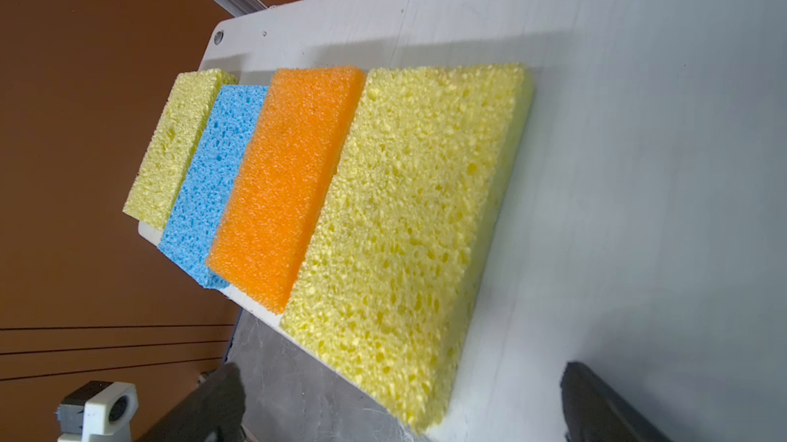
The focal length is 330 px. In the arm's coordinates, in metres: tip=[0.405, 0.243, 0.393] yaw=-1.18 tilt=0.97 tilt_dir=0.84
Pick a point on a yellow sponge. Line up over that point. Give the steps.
Yellow sponge: pixel (400, 237)
Where the gripper would land: (424, 373)
Offset right in the picture: about -0.008 m
Offset up in the picture: about 0.042 m
Picture right, in the arm's axes = (cos(yaw), sin(yaw)) = (cos(-1.18), sin(-1.18)) = (0.381, -0.925)
Picture up, in the arm's axes = (-sin(yaw), cos(yaw)) = (0.925, 0.381)
Move = offset right * picture right + offset up * picture up = -0.008 * (0.381, -0.925) + 0.042 * (0.925, 0.381) = (0.036, 0.023) m
New position = tip + move = (0.405, 0.243) + (0.036, 0.023) = (0.441, 0.266) m
Length of the move = sqrt(0.036^2 + 0.023^2) = 0.043 m
Lined up to begin with (within 0.02 m)? 0.043 >= 0.02, so no
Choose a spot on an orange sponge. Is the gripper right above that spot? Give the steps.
Orange sponge: pixel (289, 181)
Where the gripper would land: (424, 373)
Offset right in the picture: about -0.070 m
Offset up in the picture: about 0.076 m
Picture right, in the arm's axes = (cos(yaw), sin(yaw)) = (cos(-1.18), sin(-1.18)) = (0.381, -0.925)
Picture up, in the arm's axes = (-sin(yaw), cos(yaw)) = (0.925, 0.381)
Move = offset right * picture right + offset up * picture up = -0.070 * (0.381, -0.925) + 0.076 * (0.925, 0.381) = (0.044, 0.094) m
New position = tip + move = (0.405, 0.243) + (0.044, 0.094) = (0.449, 0.337) m
Length of the move = sqrt(0.044^2 + 0.094^2) = 0.104 m
Lined up (within 0.02 m)? 0.104 >= 0.02, so no
